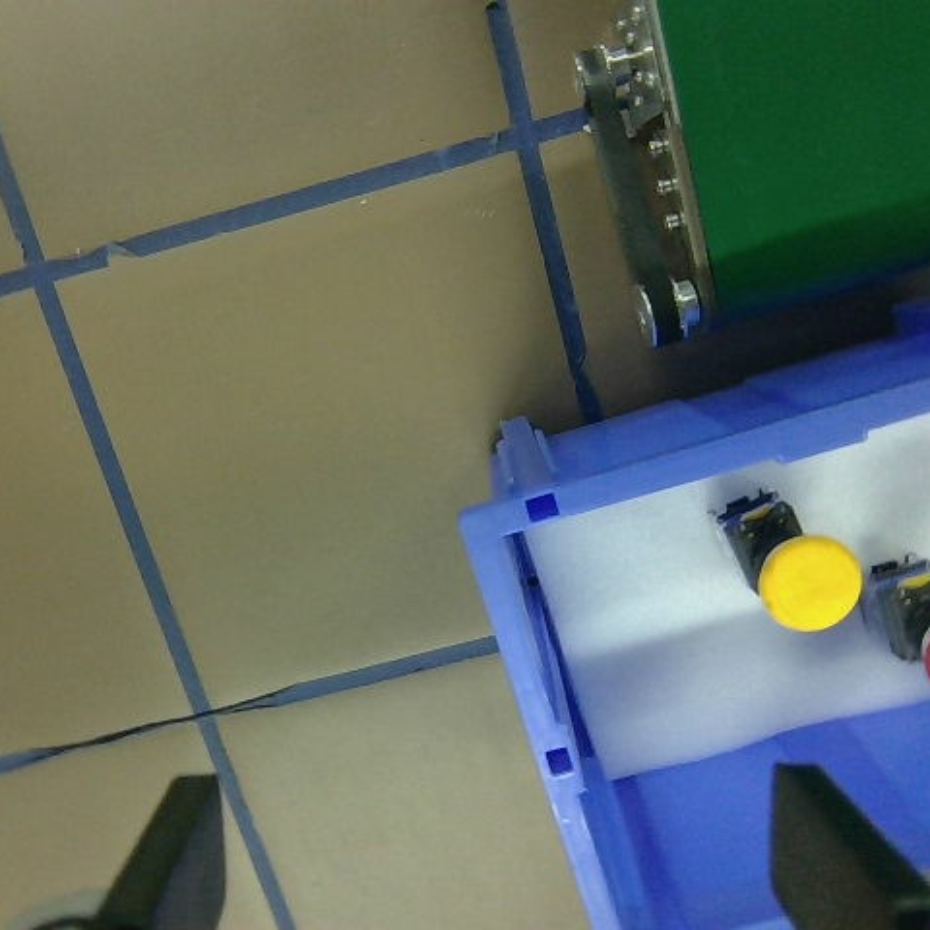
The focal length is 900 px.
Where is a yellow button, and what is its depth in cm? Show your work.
Pixel: (810, 582)
Edge pixels: (758, 583), (861, 583)
Size in the image = 861 - 758 = 103 px
Actual size ≈ 3.8 cm
Distance from the camera = focal length · actual size / size in the image = 900 · 3.8 / 103 = 33.2 cm
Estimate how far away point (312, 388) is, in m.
0.44
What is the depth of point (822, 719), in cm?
44.1
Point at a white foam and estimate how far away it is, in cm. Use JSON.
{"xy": [684, 673], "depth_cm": 43.9}
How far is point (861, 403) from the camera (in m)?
0.29
